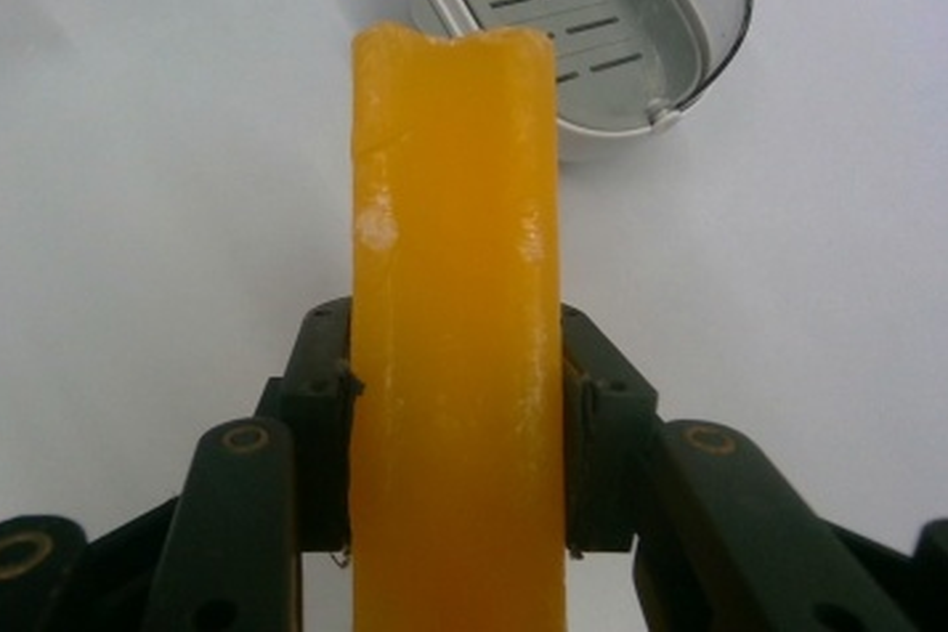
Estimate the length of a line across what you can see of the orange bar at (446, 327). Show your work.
Real span ≈ 2.9 cm
Edge pixels: (351, 327), (558, 327)
Span in the image = 558 − 351 = 207 px
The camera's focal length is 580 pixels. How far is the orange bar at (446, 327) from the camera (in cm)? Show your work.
Distance = focal length × real span ÷ span in the image = 580 × 2.9 ÷ 207 = 8.1 cm
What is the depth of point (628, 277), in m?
0.22
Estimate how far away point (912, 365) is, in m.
0.21
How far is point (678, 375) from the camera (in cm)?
21.2
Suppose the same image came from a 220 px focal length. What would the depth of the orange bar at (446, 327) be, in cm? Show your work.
Distance = focal length × real span ÷ span in the image = 220 × 2.9 ÷ 207 = 3.1 cm
